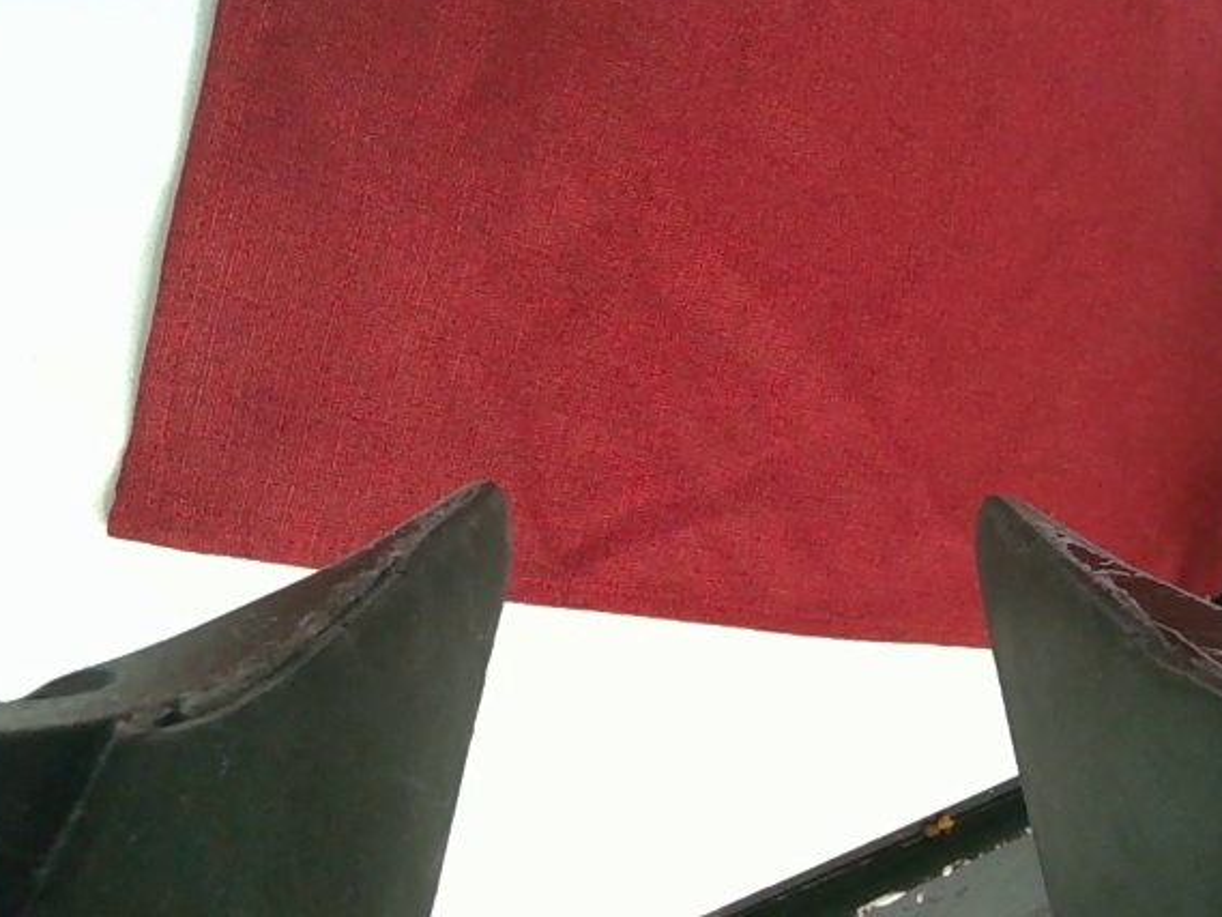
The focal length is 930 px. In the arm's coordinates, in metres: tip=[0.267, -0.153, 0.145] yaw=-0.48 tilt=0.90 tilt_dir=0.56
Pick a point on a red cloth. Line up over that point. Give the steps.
Red cloth: pixel (744, 217)
Spot straight below the gripper: (483, 414)
Offset right in the picture: about 0.088 m
Offset up in the picture: about 0.057 m
Picture right, in the arm's axes = (cos(yaw), sin(yaw)) = (cos(-0.48), sin(-0.48)) = (0.887, -0.462)
Picture up, in the arm's axes = (-sin(yaw), cos(yaw)) = (0.462, 0.887)
Move = offset right * picture right + offset up * picture up = 0.088 * (0.887, -0.462) + 0.057 * (0.462, 0.887) = (0.104, 0.010) m
New position = tip + move = (0.267, -0.153) + (0.104, 0.010) = (0.371, -0.143) m
Distance to move = sqrt(0.104^2 + 0.010^2) = 0.104 m
Lined up already (within 0.02 m)? 0.104 >= 0.02, so no
